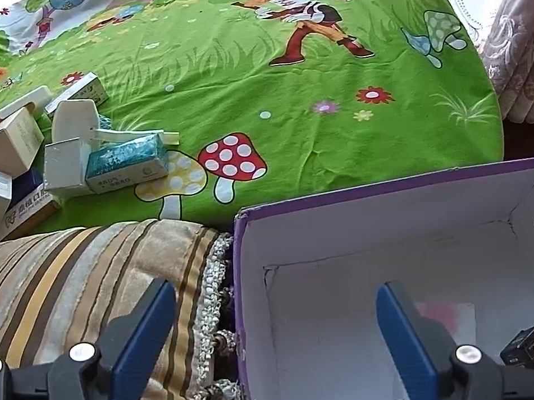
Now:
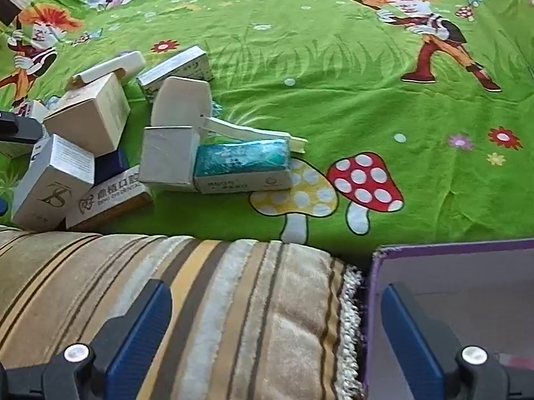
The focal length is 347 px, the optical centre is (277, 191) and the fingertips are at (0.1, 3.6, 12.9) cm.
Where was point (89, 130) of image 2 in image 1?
[4, 156]
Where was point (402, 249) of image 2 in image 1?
[262, 208]
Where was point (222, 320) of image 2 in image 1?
[87, 274]
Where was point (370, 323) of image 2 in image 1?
[236, 278]
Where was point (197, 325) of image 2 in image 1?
[68, 281]
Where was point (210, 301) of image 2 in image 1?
[80, 262]
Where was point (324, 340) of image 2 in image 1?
[183, 291]
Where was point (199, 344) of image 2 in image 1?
[67, 293]
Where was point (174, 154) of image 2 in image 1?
[68, 162]
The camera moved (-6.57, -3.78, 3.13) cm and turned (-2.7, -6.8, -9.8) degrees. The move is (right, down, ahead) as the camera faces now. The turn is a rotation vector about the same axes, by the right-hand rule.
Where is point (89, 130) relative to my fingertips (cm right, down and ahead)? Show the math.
Match in image 1: (4, 156)
Lens distortion: too large to triangulate
Estimated depth: about 24.8 cm
Right of the camera: about -15.3 cm
Down from the camera: about -4.9 cm
Offset = (right, down, depth) - fingertips = (-15.3, -4.9, 24.8) - (0.1, 3.6, 12.9) = (-15.4, -8.5, 11.9) cm
Between the fingers? no
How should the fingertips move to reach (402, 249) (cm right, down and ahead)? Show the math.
Match in image 1: (262, 208)
Lens distortion: too large to triangulate
Estimated depth: about 21.7 cm
Right of the camera: about 8.3 cm
Down from the camera: about 3.9 cm
Offset = (right, down, depth) - fingertips = (8.3, 3.9, 21.7) - (0.1, 3.6, 12.9) = (8.2, 0.3, 8.8) cm
Between the fingers? no
